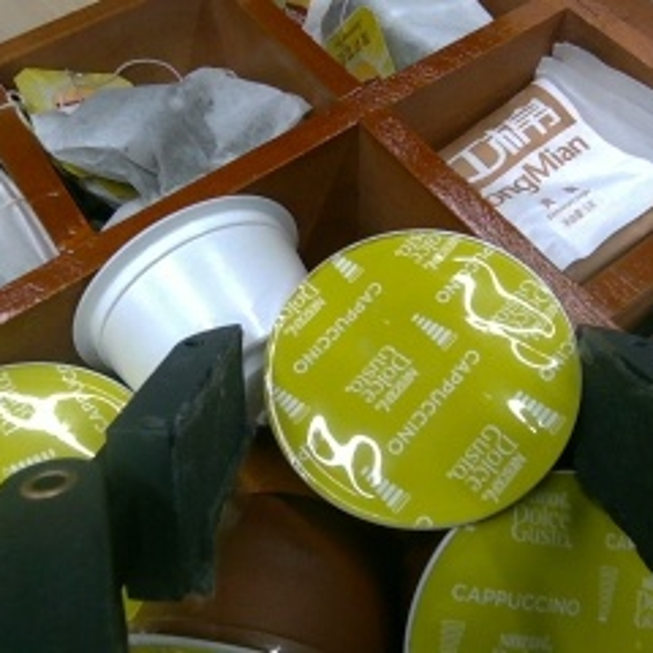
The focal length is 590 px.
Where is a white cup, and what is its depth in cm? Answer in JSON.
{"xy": [210, 273], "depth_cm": 11.0}
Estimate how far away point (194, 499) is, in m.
0.071
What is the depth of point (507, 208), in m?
0.133
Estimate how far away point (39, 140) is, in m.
0.121
